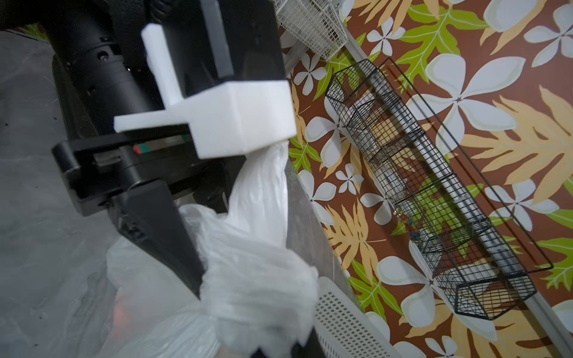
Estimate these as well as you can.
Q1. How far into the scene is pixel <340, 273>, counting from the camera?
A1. around 0.659 meters

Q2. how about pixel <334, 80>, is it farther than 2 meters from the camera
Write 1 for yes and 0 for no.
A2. 0

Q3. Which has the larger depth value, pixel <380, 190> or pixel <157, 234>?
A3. pixel <380, 190>

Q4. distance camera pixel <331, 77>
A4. around 0.702 meters

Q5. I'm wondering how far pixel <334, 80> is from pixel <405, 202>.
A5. around 0.433 meters

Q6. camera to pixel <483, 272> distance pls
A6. around 0.470 meters

